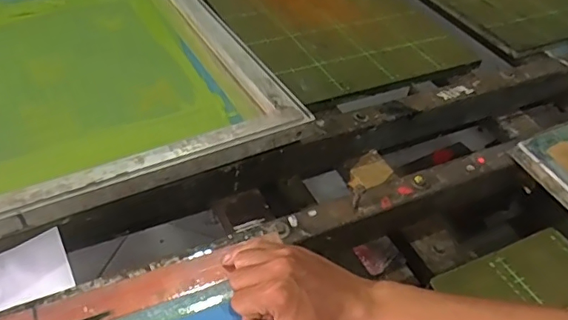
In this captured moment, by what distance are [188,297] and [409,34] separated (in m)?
0.696

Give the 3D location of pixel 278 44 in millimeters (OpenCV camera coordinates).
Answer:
(-10, -209, 922)

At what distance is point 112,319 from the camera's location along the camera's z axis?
450mm

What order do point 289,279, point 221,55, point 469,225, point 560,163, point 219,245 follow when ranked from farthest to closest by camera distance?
point 469,225 → point 221,55 → point 560,163 → point 219,245 → point 289,279

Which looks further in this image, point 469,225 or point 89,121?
point 469,225

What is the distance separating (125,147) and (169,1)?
1.250ft

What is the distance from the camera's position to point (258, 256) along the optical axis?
457 millimetres

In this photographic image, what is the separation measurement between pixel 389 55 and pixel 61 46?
54.8 cm

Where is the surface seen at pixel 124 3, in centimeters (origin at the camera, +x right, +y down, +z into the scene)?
(-28.5, -27.9, 90.2)

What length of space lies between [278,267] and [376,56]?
1.913 feet

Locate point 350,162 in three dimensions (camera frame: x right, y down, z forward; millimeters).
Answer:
(95, 4, 737)

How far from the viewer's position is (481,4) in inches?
42.04

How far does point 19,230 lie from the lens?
517 mm

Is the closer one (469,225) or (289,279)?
(289,279)

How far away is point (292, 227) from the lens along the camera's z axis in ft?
1.883

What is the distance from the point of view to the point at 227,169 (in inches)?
25.22

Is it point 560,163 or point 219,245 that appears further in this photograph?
point 560,163

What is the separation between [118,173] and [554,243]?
0.527 meters

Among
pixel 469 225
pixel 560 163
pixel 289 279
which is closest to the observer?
pixel 289 279

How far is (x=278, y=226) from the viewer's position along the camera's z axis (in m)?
0.566

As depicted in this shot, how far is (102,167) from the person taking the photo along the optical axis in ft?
1.802

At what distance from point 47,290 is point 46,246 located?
5.0cm

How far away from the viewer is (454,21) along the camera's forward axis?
110.2 cm
